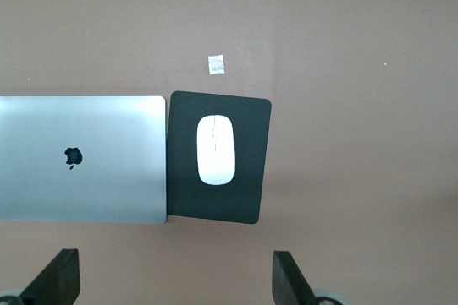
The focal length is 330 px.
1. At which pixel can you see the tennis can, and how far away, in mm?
This photo doesn't show any tennis can.
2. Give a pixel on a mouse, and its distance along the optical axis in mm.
(216, 149), 531 mm
